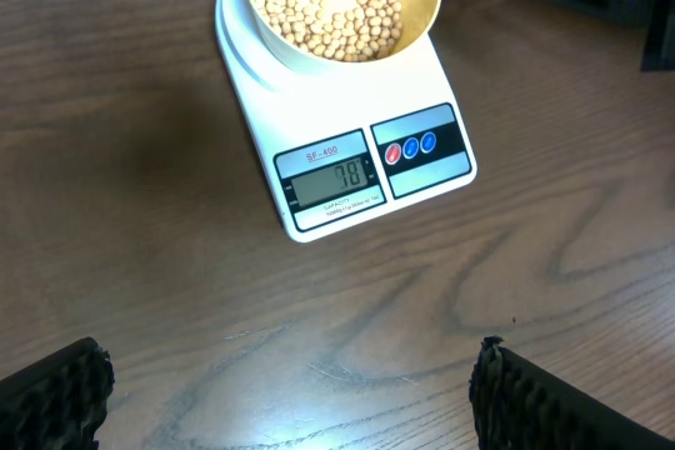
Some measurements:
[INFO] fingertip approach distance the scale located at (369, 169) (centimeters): 20.0
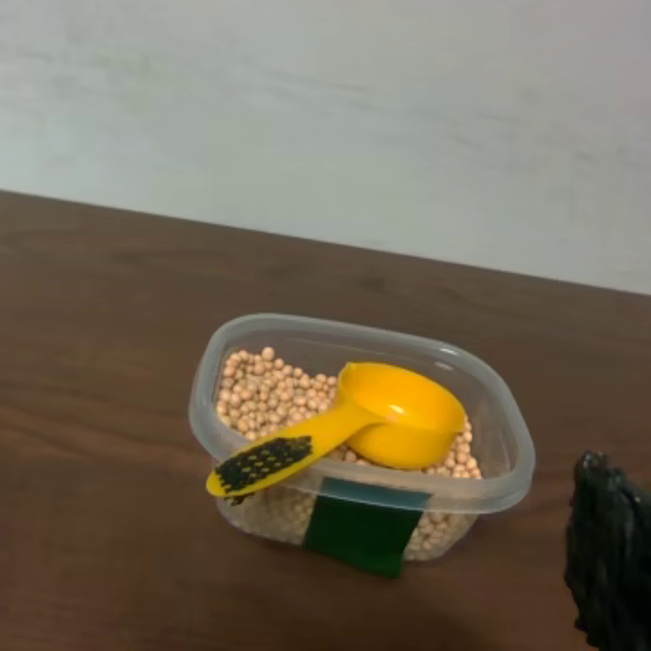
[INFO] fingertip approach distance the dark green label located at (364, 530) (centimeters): 13.3
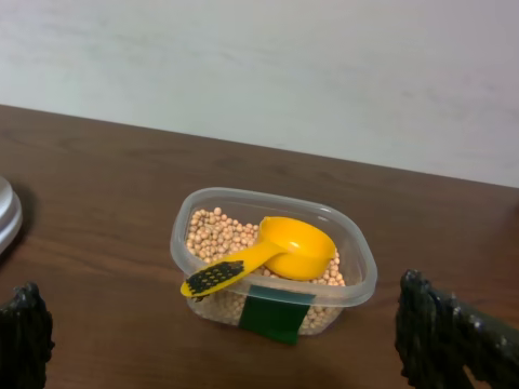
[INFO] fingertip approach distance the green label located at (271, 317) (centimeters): 13.4
